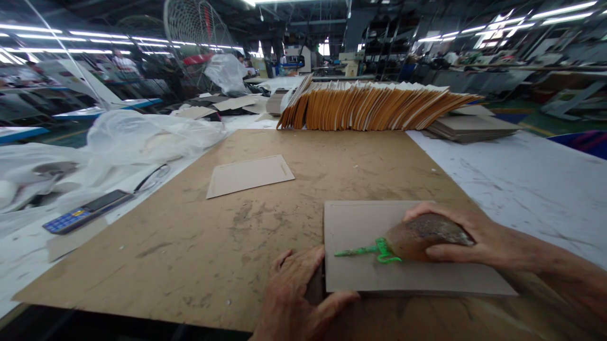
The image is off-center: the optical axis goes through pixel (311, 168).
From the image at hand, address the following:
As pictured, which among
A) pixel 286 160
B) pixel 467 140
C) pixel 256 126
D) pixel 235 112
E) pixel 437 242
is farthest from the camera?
pixel 235 112

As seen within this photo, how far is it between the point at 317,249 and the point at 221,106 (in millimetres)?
1121

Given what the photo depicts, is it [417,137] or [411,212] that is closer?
[411,212]

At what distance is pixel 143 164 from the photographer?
0.492 meters

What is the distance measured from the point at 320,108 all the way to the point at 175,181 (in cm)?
57.1

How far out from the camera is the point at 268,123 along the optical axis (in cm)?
76.1

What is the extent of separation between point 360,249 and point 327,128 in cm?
58.6

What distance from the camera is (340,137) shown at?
60.6 cm

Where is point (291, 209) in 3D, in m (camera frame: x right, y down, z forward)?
(-0.044, 0.118, 0.320)

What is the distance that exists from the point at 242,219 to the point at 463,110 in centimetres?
100.7

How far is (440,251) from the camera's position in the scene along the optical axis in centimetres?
15.6

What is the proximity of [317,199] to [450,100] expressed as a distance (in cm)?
64.4

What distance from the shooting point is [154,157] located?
1.583ft

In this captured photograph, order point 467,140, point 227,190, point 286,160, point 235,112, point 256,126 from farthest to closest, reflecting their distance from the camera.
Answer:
point 235,112, point 256,126, point 467,140, point 286,160, point 227,190

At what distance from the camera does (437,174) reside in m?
0.399

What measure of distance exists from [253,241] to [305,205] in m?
0.127

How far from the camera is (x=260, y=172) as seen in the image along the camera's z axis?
424 millimetres

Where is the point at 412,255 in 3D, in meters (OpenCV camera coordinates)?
(0.116, 0.135, 0.172)

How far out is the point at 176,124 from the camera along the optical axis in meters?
0.482

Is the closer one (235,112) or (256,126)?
(256,126)

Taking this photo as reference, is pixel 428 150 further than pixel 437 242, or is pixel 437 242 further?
pixel 428 150

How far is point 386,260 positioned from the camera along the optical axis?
0.177m

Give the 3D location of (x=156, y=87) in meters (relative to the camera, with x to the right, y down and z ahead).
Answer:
(-3.839, -2.651, 3.632)
